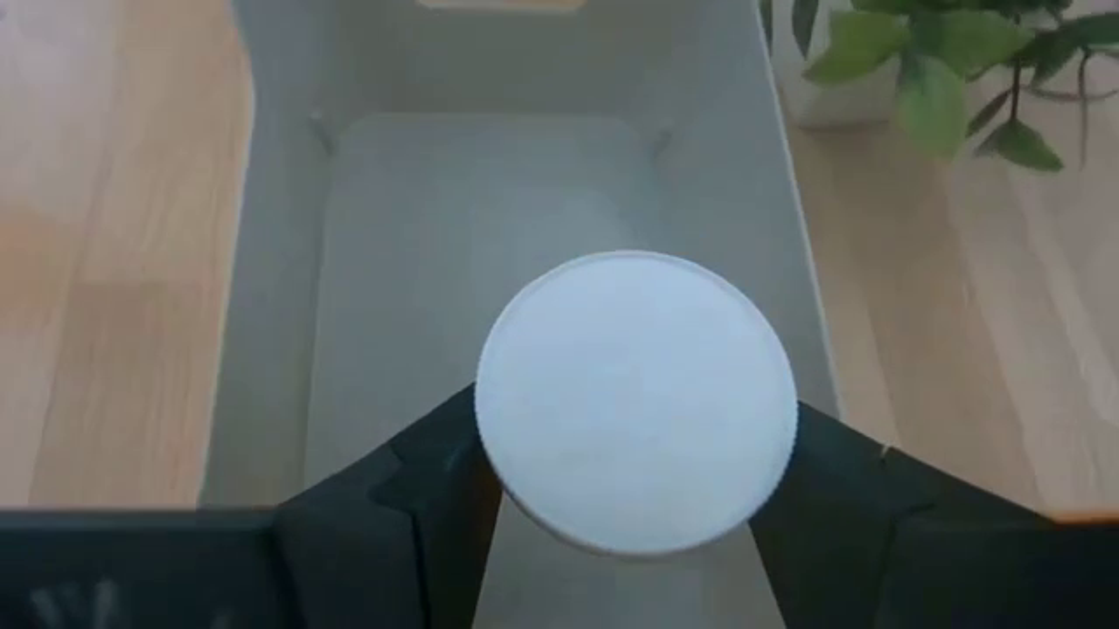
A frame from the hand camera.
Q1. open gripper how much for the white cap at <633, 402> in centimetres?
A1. 4.5

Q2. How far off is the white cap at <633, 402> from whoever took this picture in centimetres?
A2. 7.9

